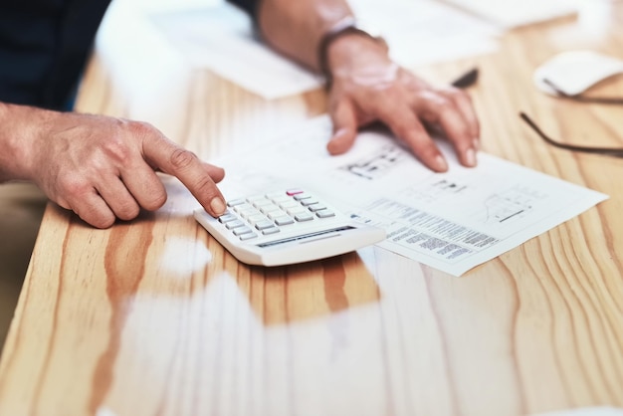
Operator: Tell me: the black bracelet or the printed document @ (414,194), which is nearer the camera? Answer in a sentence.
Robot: In the comparison between the black bracelet and the printed document @ (414,194), the closer to the camera is the printed document.
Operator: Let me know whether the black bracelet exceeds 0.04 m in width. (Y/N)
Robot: Y
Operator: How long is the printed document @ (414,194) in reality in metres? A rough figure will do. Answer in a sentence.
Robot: Taking its longest dimension, the printed document @ (414,194) measures about 0.32 m.
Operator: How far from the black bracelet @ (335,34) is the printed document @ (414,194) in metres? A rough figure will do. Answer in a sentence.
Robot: The straight-line distance between the printed document @ (414,194) and the black bracelet @ (335,34) is 0.31 m.
